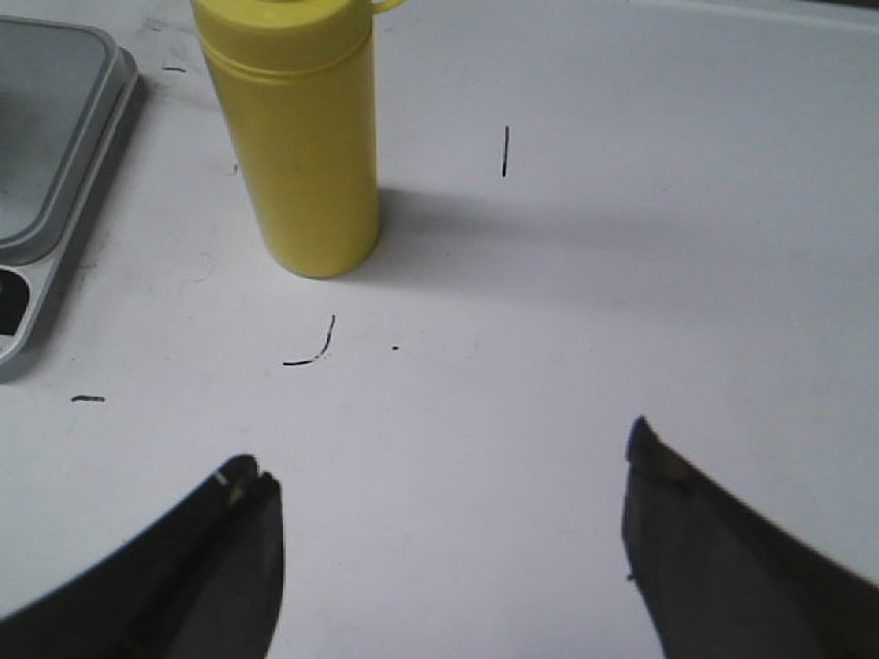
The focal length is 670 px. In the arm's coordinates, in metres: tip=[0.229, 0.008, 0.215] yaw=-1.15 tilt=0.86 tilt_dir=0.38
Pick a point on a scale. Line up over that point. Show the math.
Scale: pixel (69, 81)
Going straight down, the gripper lands at: (433, 611)
Error right in the image ≈ -0.191 m
Error up in the image ≈ 0.255 m
Image right, in the arm's axes = (cos(yaw), sin(yaw)) = (cos(-1.15), sin(-1.15)) = (0.408, -0.913)
Image up, in the arm's axes = (-sin(yaw), cos(yaw)) = (0.913, 0.408)
Move = error right × image right + error up × image up = -0.191 × (0.408, -0.913) + 0.255 × (0.913, 0.408) = (0.155, 0.278) m
Target = tip + move = (0.229, 0.008) + (0.155, 0.278) = (0.384, 0.286) m
Length of the move = √(0.155² + 0.278²) = 0.318 m
Lined up already (within 0.02 m)? 0.318 ≥ 0.02, so no
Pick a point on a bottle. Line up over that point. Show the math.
Bottle: pixel (289, 61)
Going straight down, the gripper lands at: (433, 611)
Error right in the image ≈ -0.050 m
Error up in the image ≈ 0.157 m
Image right, in the arm's axes = (cos(yaw), sin(yaw)) = (cos(-1.15), sin(-1.15)) = (0.408, -0.913)
Image up, in the arm's axes = (-sin(yaw), cos(yaw)) = (0.913, 0.408)
Move = error right × image right + error up × image up = -0.050 × (0.408, -0.913) + 0.157 × (0.913, 0.408) = (0.123, 0.110) m
Target = tip + move = (0.229, 0.008) + (0.123, 0.110) = (0.352, 0.118) m
Length of the move = √(0.123² + 0.110²) = 0.165 m
Lined up already (within 0.02 m)? 0.165 ≥ 0.02, so no
